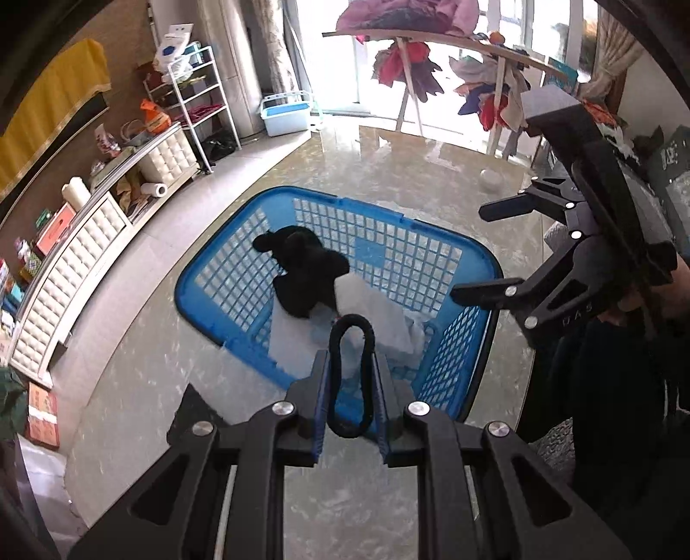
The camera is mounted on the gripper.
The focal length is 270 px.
How far from the camera would you say the black plush toy at pixel 304,270 is?
Answer:
23.2 cm
How far from the camera would you say the clothes rack at pixel 408,79 is?
Answer:
65.8 cm
How far from the camera would you say the spot at 199,180 is?
Answer:
132.7 cm
How far from the camera would you say the white foam slab at pixel 370,306 is?
Answer:
20.4 cm
